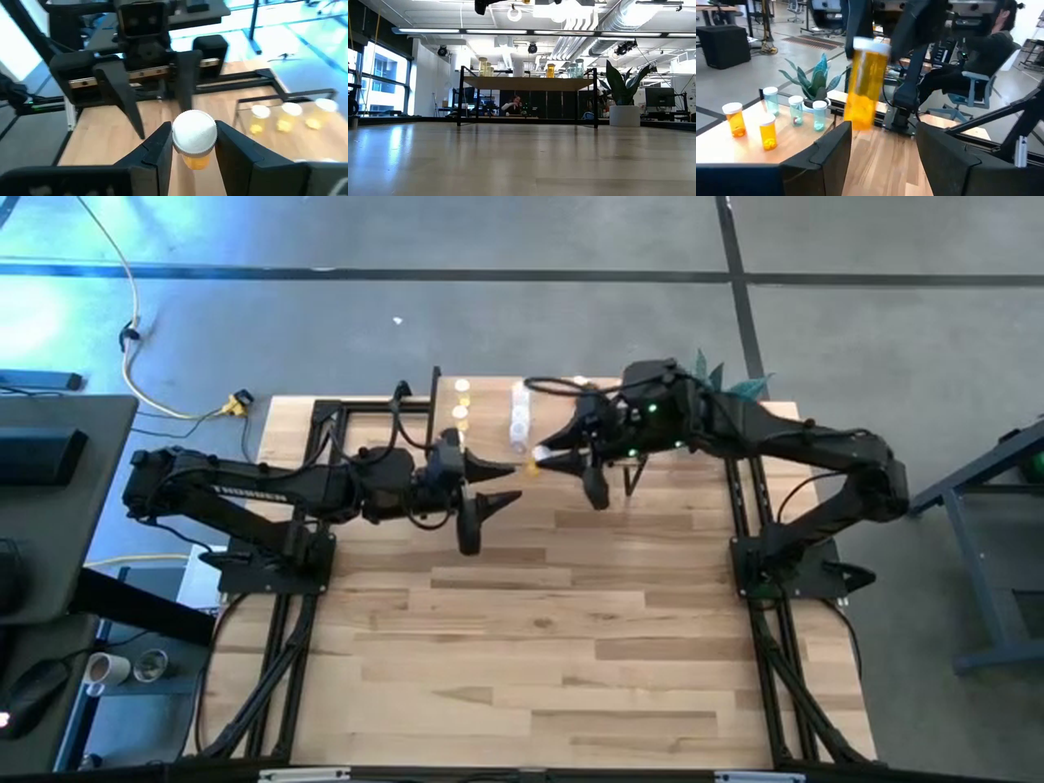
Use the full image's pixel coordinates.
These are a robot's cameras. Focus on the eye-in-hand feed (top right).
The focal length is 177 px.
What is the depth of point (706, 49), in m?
2.598
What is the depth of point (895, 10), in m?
0.184
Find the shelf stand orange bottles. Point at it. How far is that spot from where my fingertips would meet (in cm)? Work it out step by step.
Where the fingertips would meet: at (887, 130), depth ≈ 11.0 cm
Shelf stand orange bottles: at (733, 119), depth ≈ 31.1 cm
Ahead = object depth − fingertip depth = 31.1 − 11.0 = 20.1 cm
Right of the fingertips ≈ -25.5 cm
Down from the fingertips ≈ 1.8 cm
Distance = √(ahead² + right² + down²) = √(20.1² + (-25.5)² + 1.8²) = 32.5 cm
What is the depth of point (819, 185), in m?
0.055
